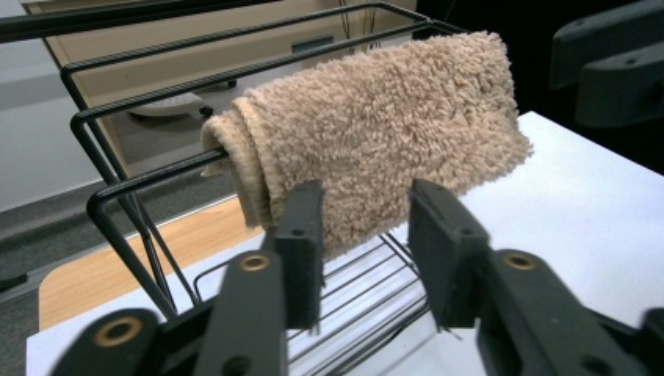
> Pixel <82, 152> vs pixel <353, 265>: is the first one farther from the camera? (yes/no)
Yes
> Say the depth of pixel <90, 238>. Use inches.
47.0 inches
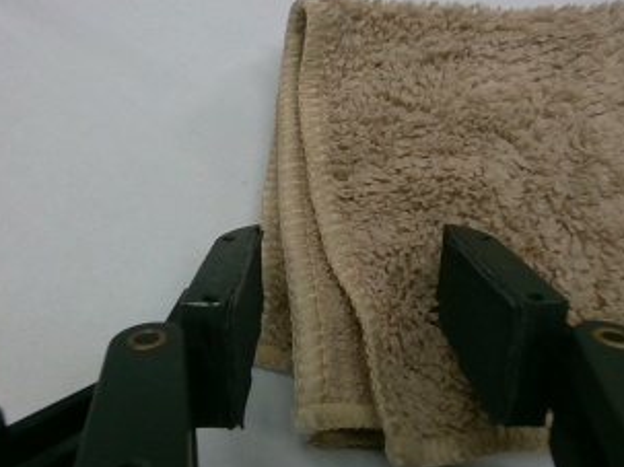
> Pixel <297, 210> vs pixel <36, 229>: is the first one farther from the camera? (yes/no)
No
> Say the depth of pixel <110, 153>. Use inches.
5.3 inches
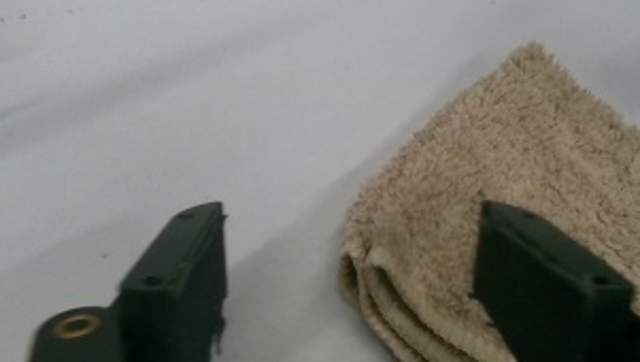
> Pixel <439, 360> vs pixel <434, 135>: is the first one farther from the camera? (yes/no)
No
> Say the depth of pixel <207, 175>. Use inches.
5.4 inches
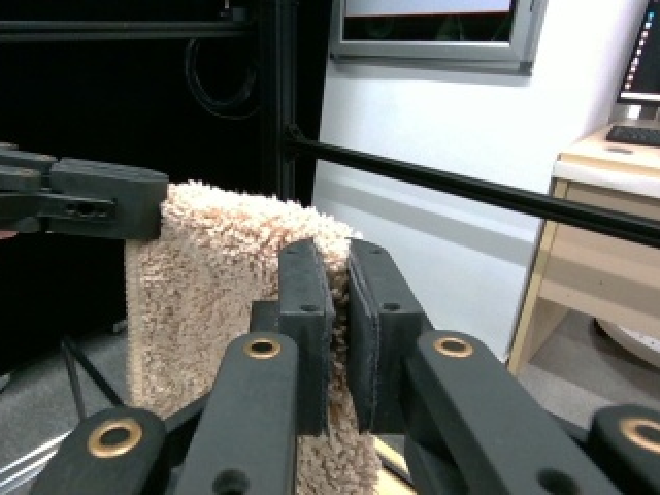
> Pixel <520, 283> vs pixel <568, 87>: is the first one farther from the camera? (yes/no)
Yes
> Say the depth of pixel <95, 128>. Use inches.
44.3 inches
